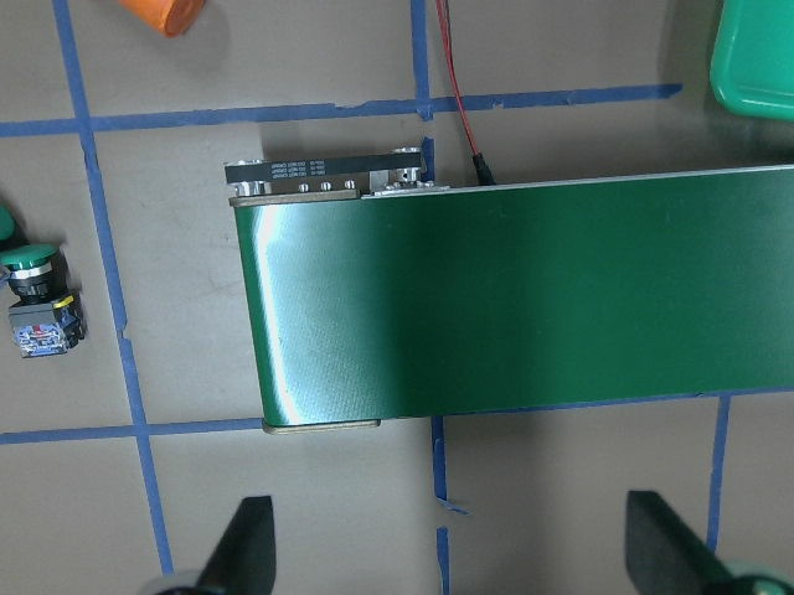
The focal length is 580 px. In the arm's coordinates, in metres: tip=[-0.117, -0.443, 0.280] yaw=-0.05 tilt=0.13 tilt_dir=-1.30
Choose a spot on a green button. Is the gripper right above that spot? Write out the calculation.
Green button: pixel (29, 257)
Going straight down, the gripper lands at: (408, 313)
Gap right in the image ~ -0.258 m
Gap up in the image ~ 0.038 m
Image right, in the arm's axes = (cos(yaw), sin(yaw)) = (cos(-0.05), sin(-0.05)) = (0.999, -0.050)
Image up, in the arm's axes = (-sin(yaw), cos(yaw)) = (0.050, 0.999)
Move = gap right * image right + gap up * image up = -0.258 * (0.999, -0.050) + 0.038 * (0.050, 0.999) = (-0.256, 0.051) m
Goal = tip + move = (-0.117, -0.443) + (-0.256, 0.051) = (-0.373, -0.392) m
Distance to move = sqrt((-0.256)**2 + 0.051**2) = 0.261 m
Lined up (within 0.02 m)? 0.261 >= 0.02, so no
